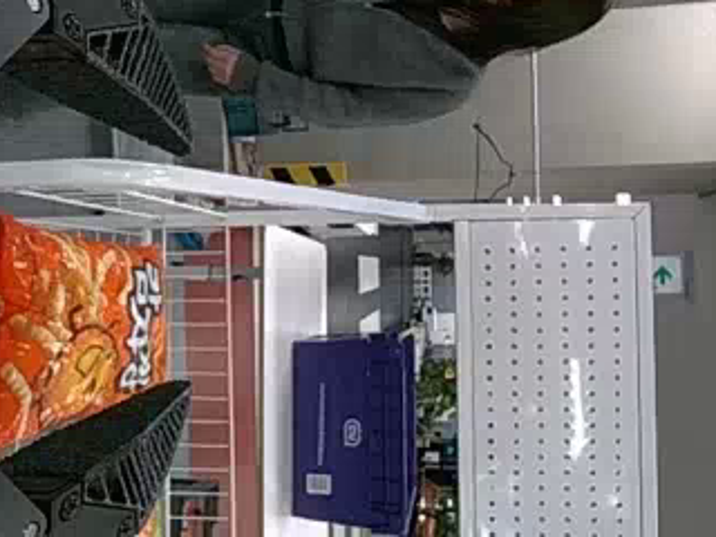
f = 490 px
What's the range from the camera to the point at <251, 128>?
A: 174 centimetres
B: 97 centimetres
A: 174 centimetres
Between the point at <356, 421> and the point at <652, 184>, which is at greater depth?
A: the point at <356, 421>
B: the point at <652, 184>
B: the point at <652, 184>
Can you tell me whether the point at <526, 180> or the point at <600, 401> is closer to the camera?
A: the point at <600, 401>
B: the point at <526, 180>
A: the point at <600, 401>
Depth of the point at <571, 86> from the viewer?
A: 325 centimetres
B: 203 centimetres
B: 203 centimetres
If I'm looking through this camera, how far away is the point at <276, 267>?
A: 135 centimetres
B: 260 centimetres
A: 135 centimetres
what's the real distance the point at <652, 184> to the point at <600, 401>
A: 231 centimetres
B: 105 centimetres
A: 231 centimetres
